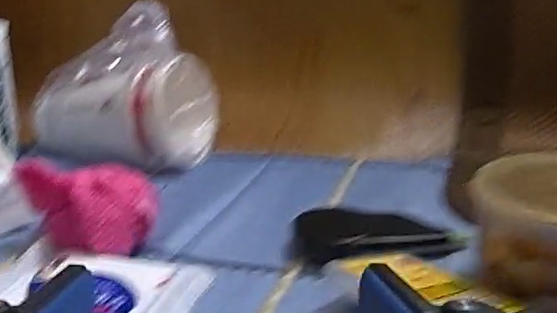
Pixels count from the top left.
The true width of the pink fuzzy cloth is 2 in.
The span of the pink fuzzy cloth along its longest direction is 3 in.
